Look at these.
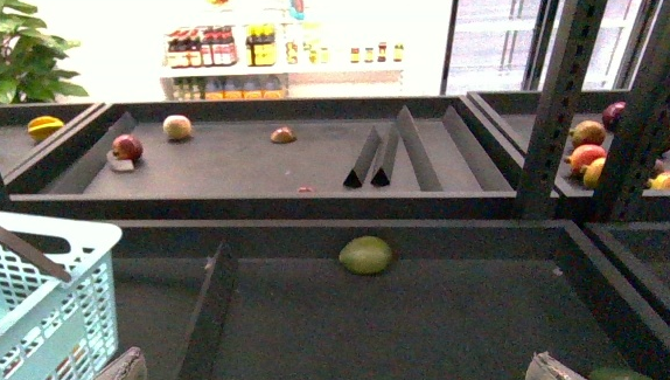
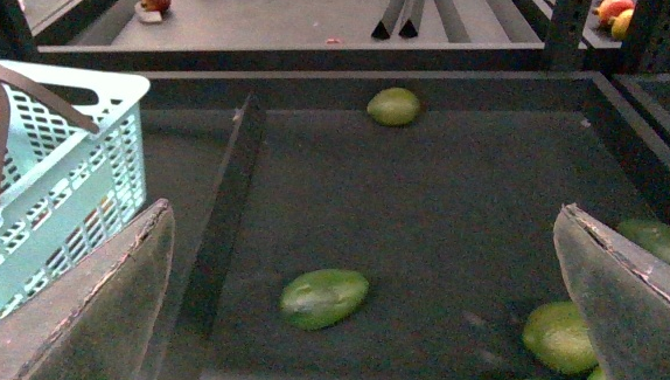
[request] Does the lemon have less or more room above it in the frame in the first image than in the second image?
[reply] More.
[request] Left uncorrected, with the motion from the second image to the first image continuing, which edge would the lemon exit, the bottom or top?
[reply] Bottom.
